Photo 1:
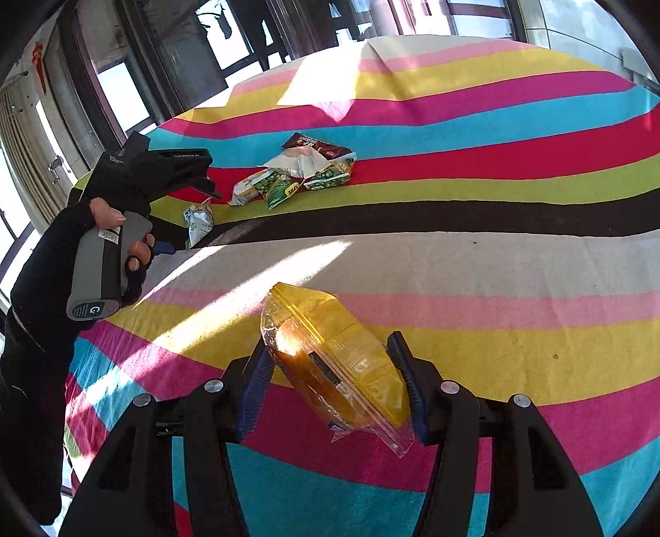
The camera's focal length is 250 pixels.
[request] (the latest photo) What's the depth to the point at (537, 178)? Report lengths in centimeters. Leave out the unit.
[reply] 18.7
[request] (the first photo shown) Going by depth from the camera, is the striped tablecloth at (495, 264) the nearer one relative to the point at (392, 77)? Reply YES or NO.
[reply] YES
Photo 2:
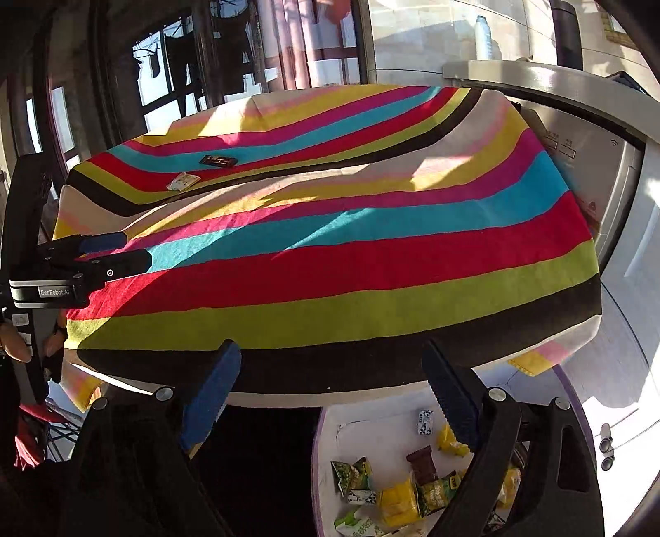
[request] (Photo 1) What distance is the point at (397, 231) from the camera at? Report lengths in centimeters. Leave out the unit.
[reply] 19.8
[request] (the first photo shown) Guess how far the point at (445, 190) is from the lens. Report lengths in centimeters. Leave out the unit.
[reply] 21.8
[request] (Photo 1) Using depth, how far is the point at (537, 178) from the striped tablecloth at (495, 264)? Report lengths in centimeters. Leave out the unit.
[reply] 14.6
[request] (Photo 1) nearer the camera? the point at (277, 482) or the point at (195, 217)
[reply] point at (277, 482)
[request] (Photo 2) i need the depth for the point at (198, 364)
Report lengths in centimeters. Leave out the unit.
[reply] 15.9
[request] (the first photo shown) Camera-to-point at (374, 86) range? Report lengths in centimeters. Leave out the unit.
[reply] 28.8
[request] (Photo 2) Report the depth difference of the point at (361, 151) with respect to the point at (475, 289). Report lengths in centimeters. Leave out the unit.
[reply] 28.0
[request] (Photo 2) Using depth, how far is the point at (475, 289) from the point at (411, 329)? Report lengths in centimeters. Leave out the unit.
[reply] 7.2
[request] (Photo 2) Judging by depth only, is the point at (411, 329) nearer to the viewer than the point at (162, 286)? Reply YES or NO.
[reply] YES
